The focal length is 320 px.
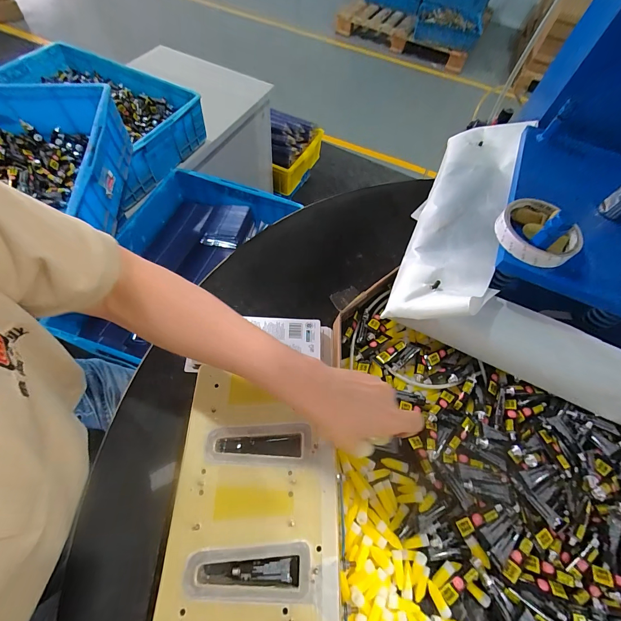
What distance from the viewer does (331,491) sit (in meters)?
0.333

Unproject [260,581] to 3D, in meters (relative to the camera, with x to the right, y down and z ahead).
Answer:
(-0.046, 0.251, 0.292)

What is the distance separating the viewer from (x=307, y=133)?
1.555 m

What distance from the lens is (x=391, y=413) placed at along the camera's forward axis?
0.928 feet

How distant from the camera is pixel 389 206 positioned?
0.581 meters

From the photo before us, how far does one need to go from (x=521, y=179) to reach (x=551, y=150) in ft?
0.175

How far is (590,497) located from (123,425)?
21.85 inches

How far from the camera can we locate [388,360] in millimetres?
437

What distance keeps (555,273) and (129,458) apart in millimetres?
536

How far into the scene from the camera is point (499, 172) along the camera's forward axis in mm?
549

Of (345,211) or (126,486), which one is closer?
(126,486)

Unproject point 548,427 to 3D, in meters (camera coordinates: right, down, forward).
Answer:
(0.311, 0.154, 0.413)

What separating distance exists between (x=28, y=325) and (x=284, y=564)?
0.984ft

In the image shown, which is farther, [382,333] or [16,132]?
[16,132]

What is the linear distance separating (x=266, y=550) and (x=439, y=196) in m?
0.545

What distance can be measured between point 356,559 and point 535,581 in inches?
7.34

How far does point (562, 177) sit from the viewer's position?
1.770 feet

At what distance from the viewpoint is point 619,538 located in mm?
347

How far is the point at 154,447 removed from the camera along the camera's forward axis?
1.216 feet

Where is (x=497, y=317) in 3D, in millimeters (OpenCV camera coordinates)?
(239, 9, 405)

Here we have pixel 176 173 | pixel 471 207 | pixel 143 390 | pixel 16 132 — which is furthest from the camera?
pixel 176 173

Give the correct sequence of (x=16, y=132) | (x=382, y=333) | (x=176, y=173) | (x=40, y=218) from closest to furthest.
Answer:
(x=40, y=218)
(x=382, y=333)
(x=16, y=132)
(x=176, y=173)

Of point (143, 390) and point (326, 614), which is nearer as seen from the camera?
point (326, 614)
